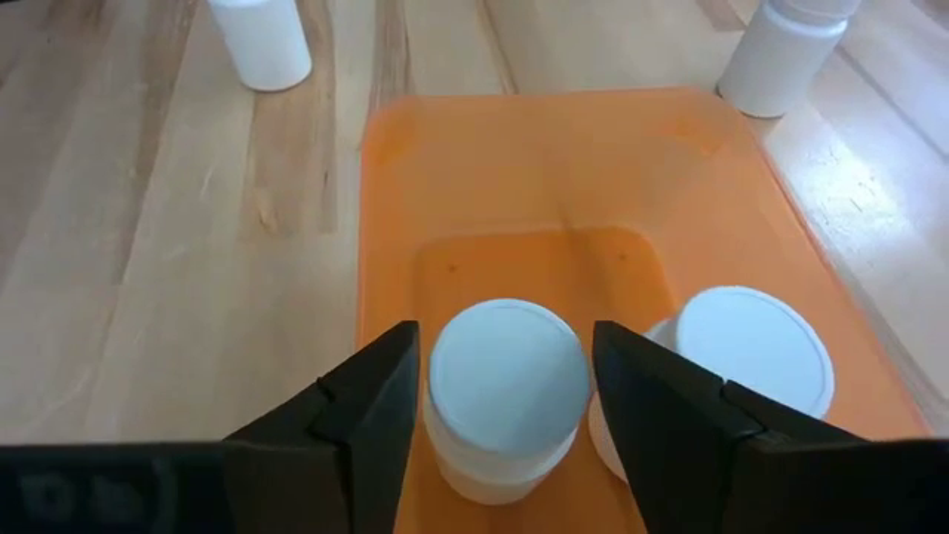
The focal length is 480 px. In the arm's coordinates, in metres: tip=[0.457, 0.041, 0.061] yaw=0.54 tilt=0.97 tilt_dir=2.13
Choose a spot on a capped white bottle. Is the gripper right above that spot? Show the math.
Capped white bottle: at (504, 377)
Going straight down, the gripper lands at: (517, 349)
Error right in the picture: about -0.003 m
Error up in the picture: about -0.009 m
Picture right, in the arm's axes = (cos(yaw), sin(yaw)) = (cos(0.54), sin(0.54)) = (0.858, 0.514)
Picture up, in the arm's axes = (-sin(yaw), cos(yaw)) = (-0.514, 0.858)
Move = error right * picture right + error up * picture up = -0.003 * (0.858, 0.514) + (-0.009) * (-0.514, 0.858) = (0.002, -0.009) m
Target = tip + move = (0.457, 0.041) + (0.002, -0.009) = (0.459, 0.032) m
Length of the move = sqrt(0.002^2 + (-0.009)^2) = 0.009 m
Lined up (within 0.02 m)? 0.009 < 0.02, so yes
